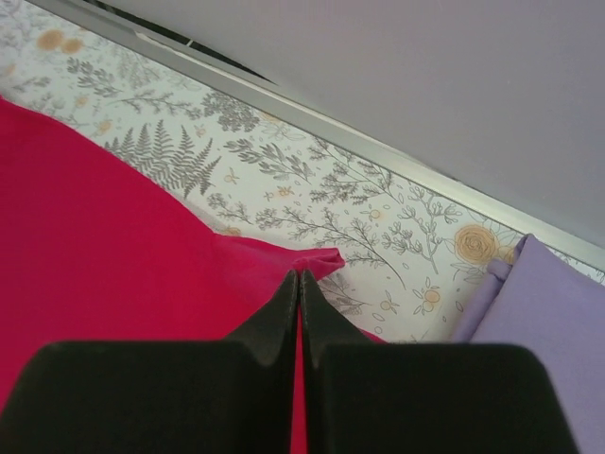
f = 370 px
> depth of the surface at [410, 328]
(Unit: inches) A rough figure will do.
13
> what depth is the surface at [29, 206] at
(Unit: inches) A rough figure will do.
16
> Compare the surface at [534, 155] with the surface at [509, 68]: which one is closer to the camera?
surface at [509, 68]
